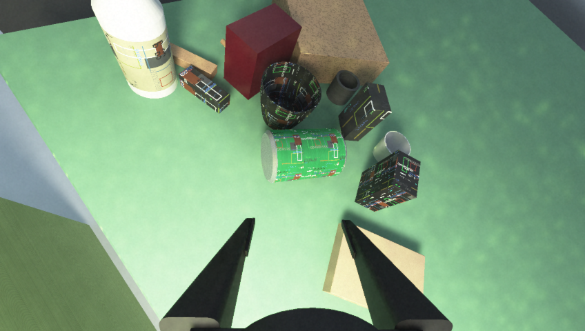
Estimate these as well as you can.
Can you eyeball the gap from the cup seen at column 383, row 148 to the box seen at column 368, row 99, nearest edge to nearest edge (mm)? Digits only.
26
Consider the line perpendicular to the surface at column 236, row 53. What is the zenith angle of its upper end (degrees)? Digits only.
90
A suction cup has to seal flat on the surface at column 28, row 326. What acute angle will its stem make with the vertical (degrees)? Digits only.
90
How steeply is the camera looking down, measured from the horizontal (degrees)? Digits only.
61
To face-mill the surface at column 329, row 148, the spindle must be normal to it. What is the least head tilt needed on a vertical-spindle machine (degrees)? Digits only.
15
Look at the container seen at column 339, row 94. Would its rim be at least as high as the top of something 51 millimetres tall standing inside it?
nope
